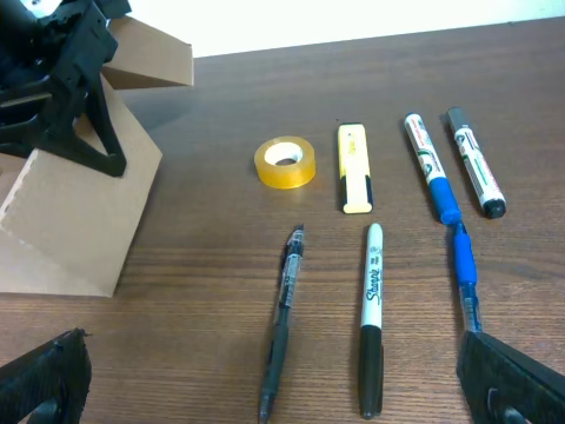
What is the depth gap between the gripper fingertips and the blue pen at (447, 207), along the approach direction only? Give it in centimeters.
approximately 18.7 cm
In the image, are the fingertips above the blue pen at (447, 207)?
no
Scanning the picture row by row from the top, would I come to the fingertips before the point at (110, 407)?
yes
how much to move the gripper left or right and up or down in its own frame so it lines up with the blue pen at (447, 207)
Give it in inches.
right 4.9 in / down 1.7 in
